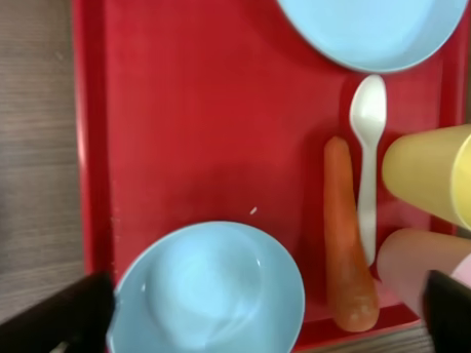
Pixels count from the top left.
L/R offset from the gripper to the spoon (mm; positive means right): 78
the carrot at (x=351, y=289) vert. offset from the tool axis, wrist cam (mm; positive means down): 117
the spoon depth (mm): 266
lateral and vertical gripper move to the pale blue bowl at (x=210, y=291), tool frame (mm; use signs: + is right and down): [-44, 117]
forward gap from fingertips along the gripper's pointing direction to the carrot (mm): 112
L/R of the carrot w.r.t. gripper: right
